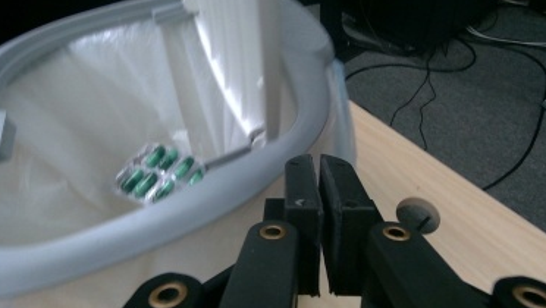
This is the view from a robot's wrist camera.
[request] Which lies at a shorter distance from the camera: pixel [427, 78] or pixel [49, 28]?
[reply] pixel [49, 28]
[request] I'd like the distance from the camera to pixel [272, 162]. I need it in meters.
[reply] 0.127 m
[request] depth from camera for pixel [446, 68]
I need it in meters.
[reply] 1.599 m
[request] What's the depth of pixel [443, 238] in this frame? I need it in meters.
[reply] 0.350 m
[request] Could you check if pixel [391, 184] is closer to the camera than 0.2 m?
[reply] no
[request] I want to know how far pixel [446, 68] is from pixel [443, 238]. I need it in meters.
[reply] 1.527 m
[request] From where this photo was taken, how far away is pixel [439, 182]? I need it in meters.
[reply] 0.395 m
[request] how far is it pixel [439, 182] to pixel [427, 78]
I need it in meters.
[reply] 1.364 m
